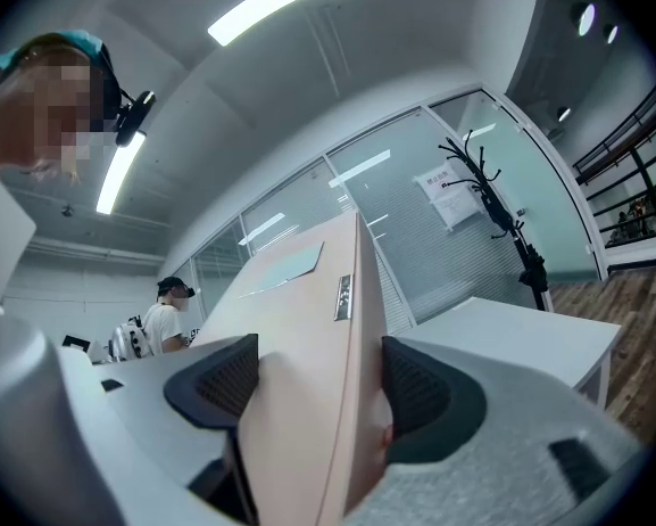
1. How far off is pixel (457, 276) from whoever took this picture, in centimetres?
104 centimetres.
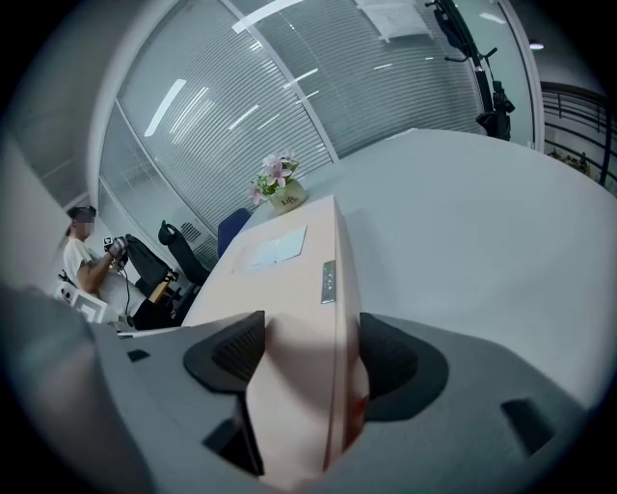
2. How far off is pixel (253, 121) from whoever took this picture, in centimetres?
60 centimetres.
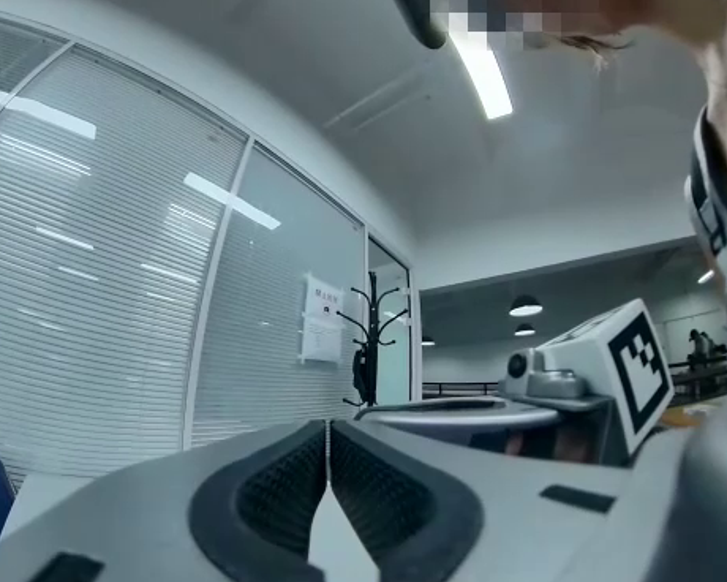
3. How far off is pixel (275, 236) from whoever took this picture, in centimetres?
114 centimetres.
